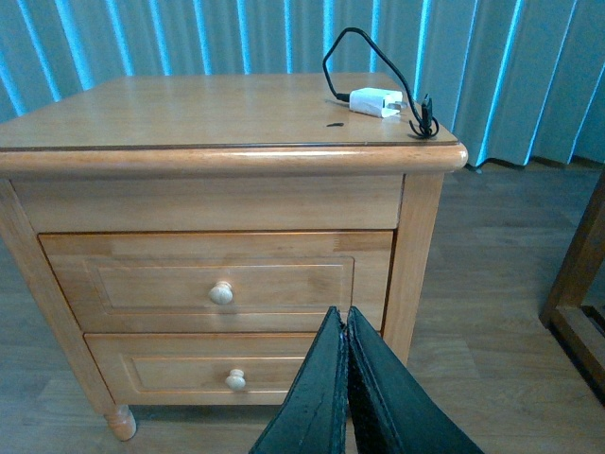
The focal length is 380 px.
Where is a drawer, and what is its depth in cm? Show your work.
Pixel: (146, 283)
Opposite edges: (61, 284), (387, 281)
Span in pixels = sqrt((387 - 61)^2 + (284 - 281)^2) = 326 px
Real span: about 36.7 cm
Distance = focal length * real span / span in pixels = 380 * 36.7 / 326 = 42.8 cm
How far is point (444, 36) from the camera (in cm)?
128.6
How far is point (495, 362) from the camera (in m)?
0.718
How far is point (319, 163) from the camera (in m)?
0.333
